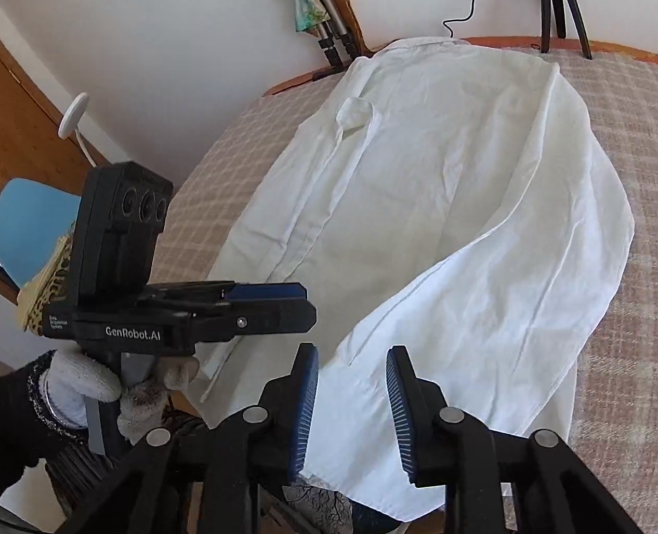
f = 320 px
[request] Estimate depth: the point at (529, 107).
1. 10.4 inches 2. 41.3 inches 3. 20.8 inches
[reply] 1
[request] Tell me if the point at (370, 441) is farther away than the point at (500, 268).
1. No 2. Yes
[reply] 1
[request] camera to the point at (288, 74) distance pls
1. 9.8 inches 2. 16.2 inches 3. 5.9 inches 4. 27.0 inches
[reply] 4
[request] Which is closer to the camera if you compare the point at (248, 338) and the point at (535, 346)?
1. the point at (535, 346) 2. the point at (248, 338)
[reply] 1
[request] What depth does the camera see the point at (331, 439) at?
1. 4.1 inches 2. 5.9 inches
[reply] 2
